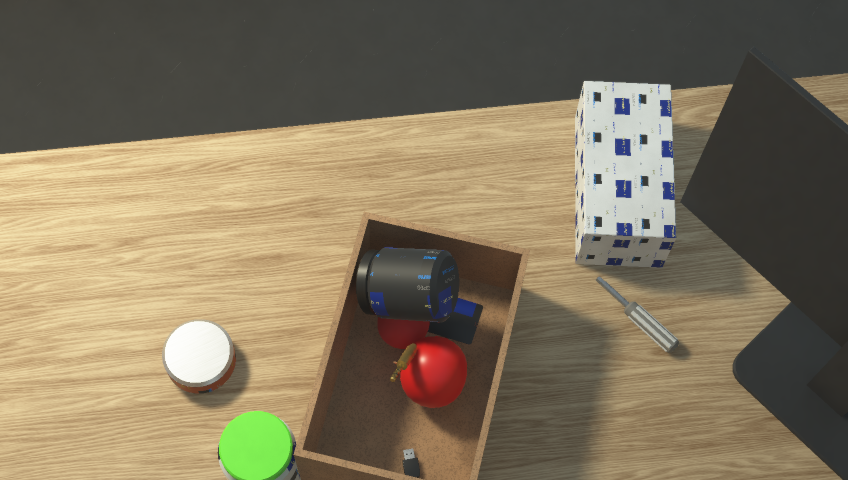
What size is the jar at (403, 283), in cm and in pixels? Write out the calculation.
Physical size ≈ 11.7 cm
Edges: (356, 282), (458, 286)
Size in pixels = √((458 − 356)² + (286 − 282)²) = 102 px
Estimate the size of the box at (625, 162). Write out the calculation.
Physical size ≈ 22.8 cm
Edges: (625, 83), (625, 265)
Size in pixels = 265 − 83 = 182 px
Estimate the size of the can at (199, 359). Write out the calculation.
Physical size ≈ 8.9 cm
Edges: (187, 321), (210, 391)
Size in pixels = √((210 − 187)² + (391 − 321)²) = 74 px
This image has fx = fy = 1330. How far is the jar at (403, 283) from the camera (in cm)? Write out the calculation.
Depth = focal length × physical size / size in pixels = 1330 × 11.7 / 102 = 152.6 cm
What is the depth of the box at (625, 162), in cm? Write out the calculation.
Depth = focal length × physical size / size in pixels = 1330 × 22.8 / 182 = 166.6 cm
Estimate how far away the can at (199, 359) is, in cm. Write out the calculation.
Depth = focal length × physical size / size in pixels = 1330 × 8.9 / 74 = 160.0 cm
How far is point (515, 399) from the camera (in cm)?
159.8
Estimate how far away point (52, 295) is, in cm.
164.2
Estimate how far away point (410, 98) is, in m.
2.564
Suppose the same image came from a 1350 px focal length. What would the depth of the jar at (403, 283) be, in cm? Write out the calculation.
Depth = focal length × physical size / size in pixels = 1350 × 11.7 / 102 = 154.9 cm
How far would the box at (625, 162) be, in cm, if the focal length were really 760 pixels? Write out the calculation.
Depth = focal length × physical size / size in pixels = 760 × 22.8 / 182 = 95.2 cm
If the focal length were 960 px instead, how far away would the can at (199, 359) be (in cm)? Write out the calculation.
Depth = focal length × physical size / size in pixels = 960 × 8.9 / 74 = 115.5 cm
